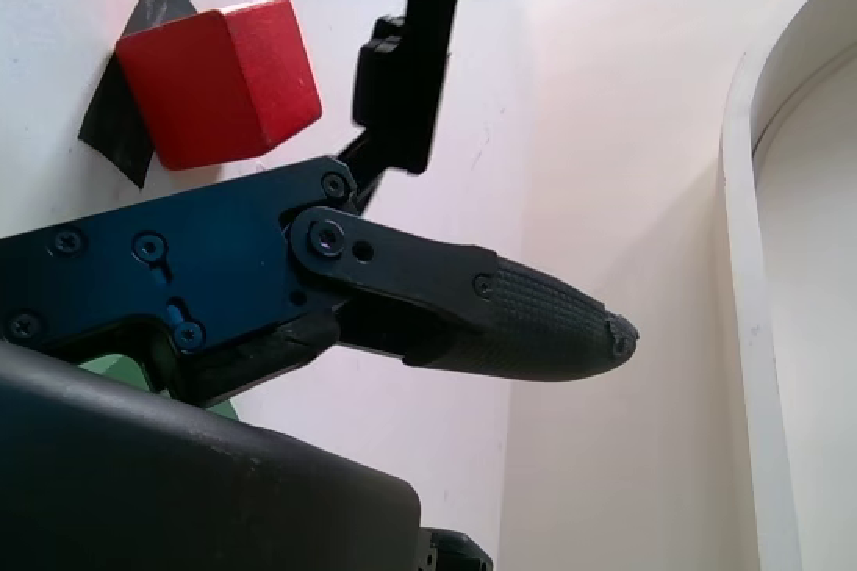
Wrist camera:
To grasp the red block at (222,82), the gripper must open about 6.0 cm.
